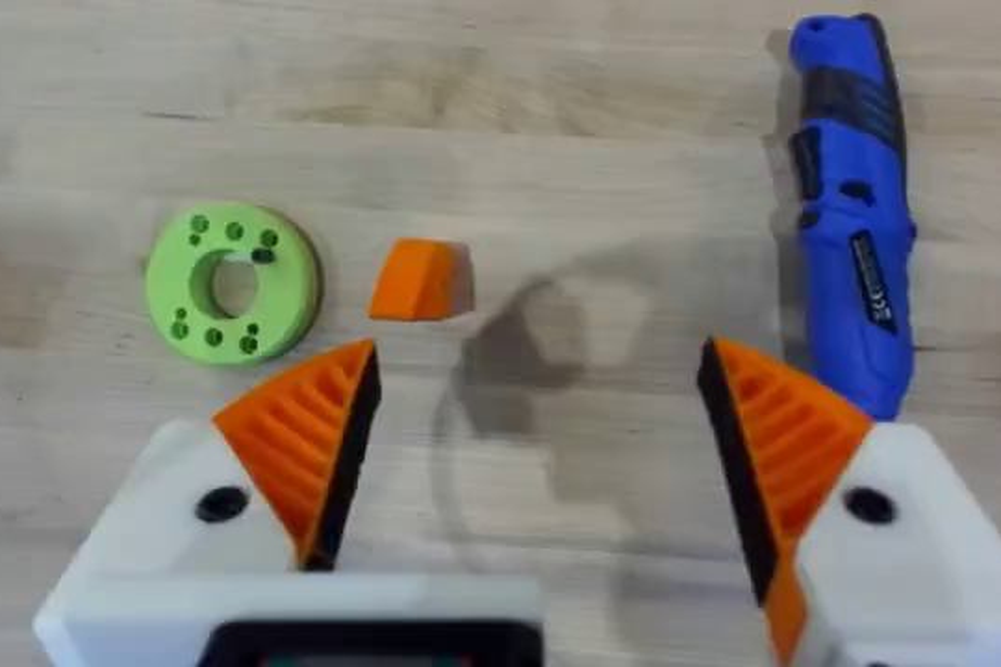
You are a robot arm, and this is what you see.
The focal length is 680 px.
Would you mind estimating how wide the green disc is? About 90 millimetres.
